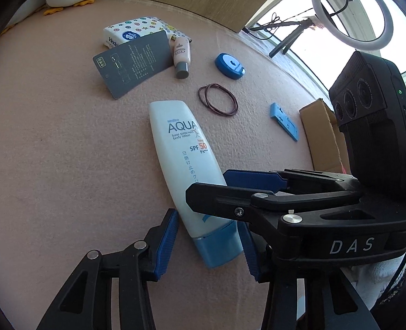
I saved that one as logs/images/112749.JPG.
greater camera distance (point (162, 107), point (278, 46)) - point (278, 46)
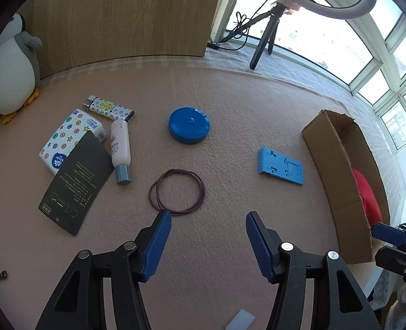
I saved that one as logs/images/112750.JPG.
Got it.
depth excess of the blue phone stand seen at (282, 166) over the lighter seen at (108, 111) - 3 cm
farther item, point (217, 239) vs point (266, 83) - point (266, 83)
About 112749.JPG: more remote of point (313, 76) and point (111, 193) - point (313, 76)
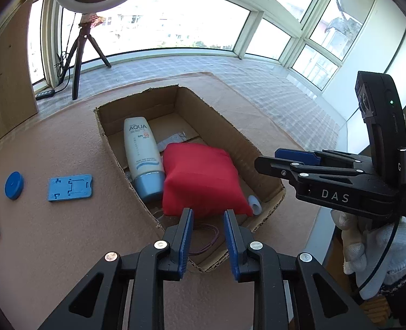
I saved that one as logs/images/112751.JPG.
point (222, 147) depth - 27 cm
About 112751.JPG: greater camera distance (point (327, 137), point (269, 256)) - point (327, 137)
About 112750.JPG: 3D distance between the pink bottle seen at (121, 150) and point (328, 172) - 28 cm
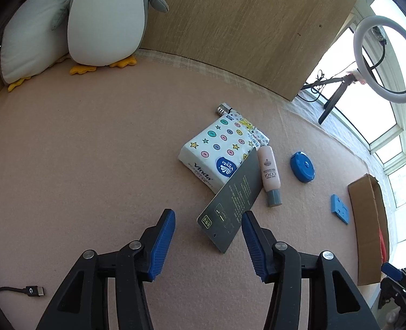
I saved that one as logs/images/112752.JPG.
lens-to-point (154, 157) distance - 15 cm
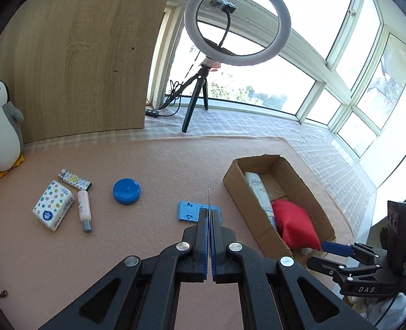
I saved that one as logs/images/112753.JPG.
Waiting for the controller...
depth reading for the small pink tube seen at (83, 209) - 20 cm
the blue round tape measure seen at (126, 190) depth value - 26 cm
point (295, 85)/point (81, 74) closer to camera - point (81, 74)
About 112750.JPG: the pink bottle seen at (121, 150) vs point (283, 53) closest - the pink bottle seen at (121, 150)
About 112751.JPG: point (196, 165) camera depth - 20 cm
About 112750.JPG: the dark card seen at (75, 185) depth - 13 cm
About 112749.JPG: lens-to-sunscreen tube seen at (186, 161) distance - 12 cm
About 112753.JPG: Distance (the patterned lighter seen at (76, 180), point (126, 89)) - 23 cm
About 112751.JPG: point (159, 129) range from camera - 28 cm
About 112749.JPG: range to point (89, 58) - 12 cm
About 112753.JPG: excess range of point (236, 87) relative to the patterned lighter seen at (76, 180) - 40 cm
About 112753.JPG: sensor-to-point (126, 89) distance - 33 cm
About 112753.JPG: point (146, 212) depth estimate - 26 cm
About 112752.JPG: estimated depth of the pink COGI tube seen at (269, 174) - 17 cm
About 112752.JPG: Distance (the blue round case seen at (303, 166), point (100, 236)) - 25 cm
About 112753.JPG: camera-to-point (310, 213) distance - 32 cm
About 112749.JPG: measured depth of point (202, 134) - 13 cm
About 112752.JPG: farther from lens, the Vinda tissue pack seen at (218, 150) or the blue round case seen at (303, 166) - the blue round case
